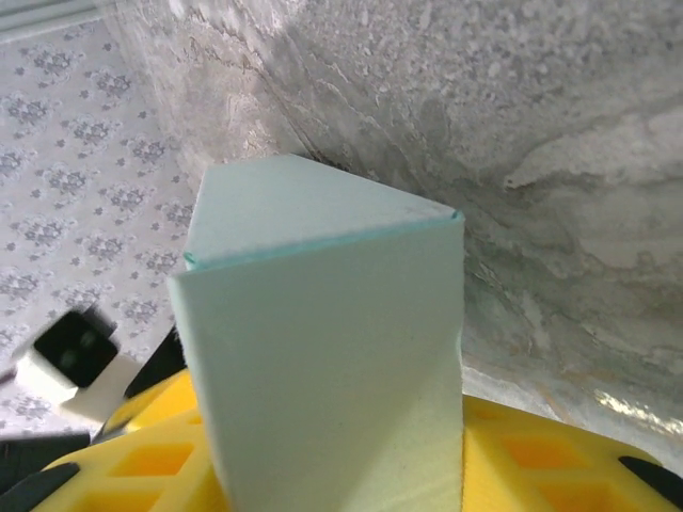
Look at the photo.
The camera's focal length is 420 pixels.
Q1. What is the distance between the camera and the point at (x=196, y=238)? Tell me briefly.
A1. The point at (x=196, y=238) has a depth from the camera of 0.07 meters.

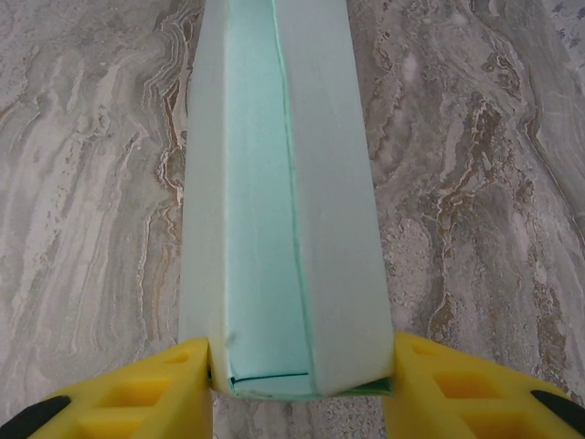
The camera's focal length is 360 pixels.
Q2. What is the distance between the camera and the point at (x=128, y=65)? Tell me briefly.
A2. The point at (x=128, y=65) has a depth from the camera of 0.20 meters.

